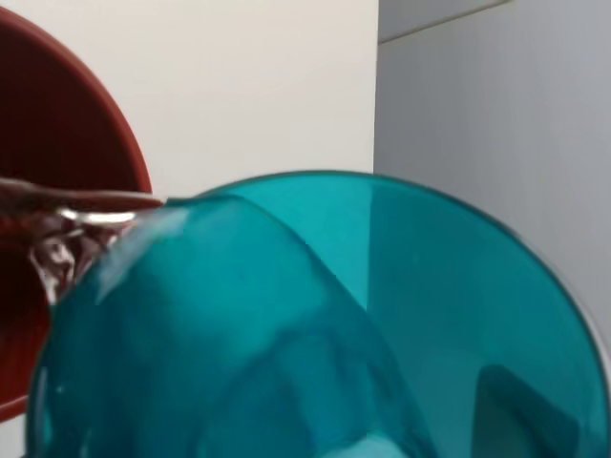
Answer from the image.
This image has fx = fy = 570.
**Question:** Out of pixel (399, 41) and pixel (84, 68), which one is the farther away?
**Answer:** The farther one is pixel (399, 41).

**Question:** What distance separates pixel (76, 26) from the camera?
**Answer:** The depth is 23 cm.

**Question:** So how far away from us is pixel (265, 158) in this picture?
**Answer:** It's roughly 31 cm from the lens.

**Question:** Camera distance of pixel (120, 97)?
**Answer:** I'd say 24 cm.

**Question:** How long would a straight line from pixel (399, 41) to pixel (567, 75) be?
**Answer:** approx 17 cm

